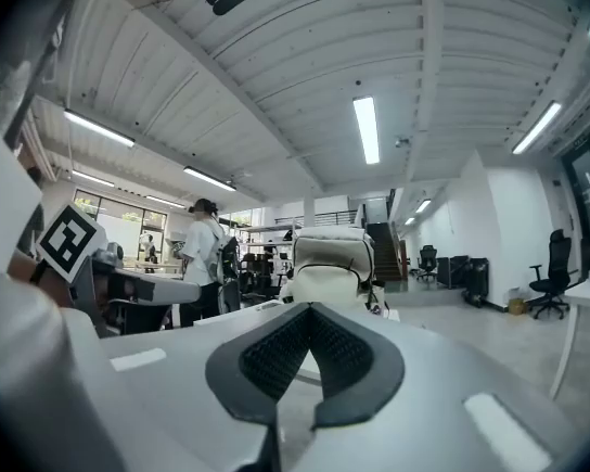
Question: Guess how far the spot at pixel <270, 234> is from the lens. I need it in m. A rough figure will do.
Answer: 4.55m

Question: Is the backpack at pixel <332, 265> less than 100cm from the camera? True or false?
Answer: True

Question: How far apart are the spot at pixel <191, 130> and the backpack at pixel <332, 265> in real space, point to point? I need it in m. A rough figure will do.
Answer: 2.91m

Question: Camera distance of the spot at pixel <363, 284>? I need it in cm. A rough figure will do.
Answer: 54cm

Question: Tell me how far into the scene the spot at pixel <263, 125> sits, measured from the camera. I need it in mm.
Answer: 1872mm

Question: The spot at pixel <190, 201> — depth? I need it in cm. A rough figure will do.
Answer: 460cm

